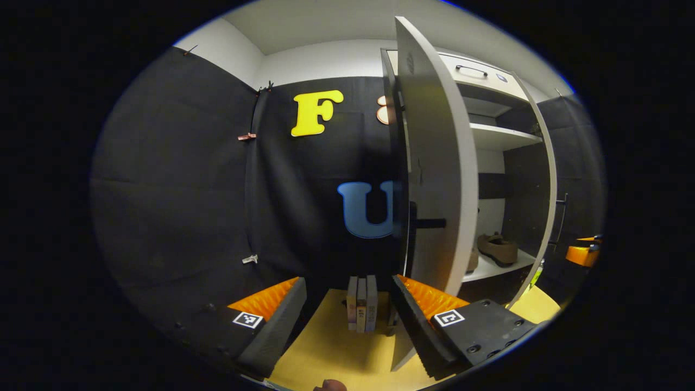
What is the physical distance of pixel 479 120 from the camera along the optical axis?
0.521 meters

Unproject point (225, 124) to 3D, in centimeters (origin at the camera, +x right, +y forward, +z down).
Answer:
(-60.4, 63.6, -41.0)

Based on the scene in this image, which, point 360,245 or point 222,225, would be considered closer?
point 222,225

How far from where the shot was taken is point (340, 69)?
2.940ft

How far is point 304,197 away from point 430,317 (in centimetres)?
89.1

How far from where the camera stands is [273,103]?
0.896 meters

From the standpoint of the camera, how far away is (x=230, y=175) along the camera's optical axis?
0.692 meters

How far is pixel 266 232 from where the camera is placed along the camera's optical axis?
2.742 ft

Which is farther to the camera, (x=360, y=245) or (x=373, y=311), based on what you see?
(x=360, y=245)

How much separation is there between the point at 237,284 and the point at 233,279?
0.135ft

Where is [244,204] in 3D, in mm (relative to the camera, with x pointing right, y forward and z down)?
(-522, 776, 42)

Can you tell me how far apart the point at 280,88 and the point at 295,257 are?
1.233m

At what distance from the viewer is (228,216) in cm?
66.2

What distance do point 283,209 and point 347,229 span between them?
1.195 feet

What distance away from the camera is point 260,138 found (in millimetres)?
854

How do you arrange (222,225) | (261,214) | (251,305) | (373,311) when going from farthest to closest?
(261,214) → (222,225) → (373,311) → (251,305)

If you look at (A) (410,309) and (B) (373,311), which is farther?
(B) (373,311)

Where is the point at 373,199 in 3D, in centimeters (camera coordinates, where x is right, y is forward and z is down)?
(14.3, 91.3, 1.1)

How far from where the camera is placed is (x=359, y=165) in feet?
2.987

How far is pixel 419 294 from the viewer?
0.103 metres

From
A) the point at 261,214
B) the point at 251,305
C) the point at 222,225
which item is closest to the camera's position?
the point at 251,305

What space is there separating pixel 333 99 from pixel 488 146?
88.6 centimetres

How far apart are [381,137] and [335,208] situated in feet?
1.688
